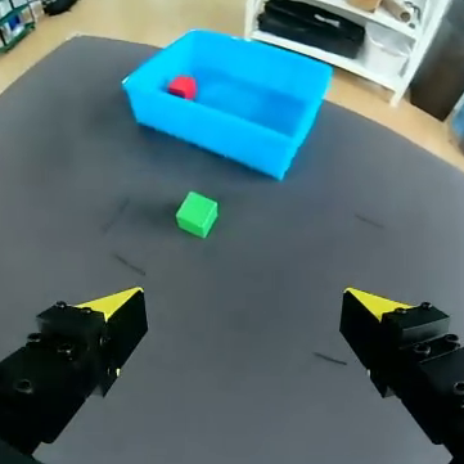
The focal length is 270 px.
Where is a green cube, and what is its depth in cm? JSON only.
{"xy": [197, 215], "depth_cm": 25.7}
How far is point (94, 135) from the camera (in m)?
0.335
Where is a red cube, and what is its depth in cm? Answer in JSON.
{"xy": [180, 89], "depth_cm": 34.2}
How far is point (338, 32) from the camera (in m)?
1.442
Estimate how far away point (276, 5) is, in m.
1.480
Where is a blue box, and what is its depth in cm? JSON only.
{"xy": [230, 136], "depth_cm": 29.0}
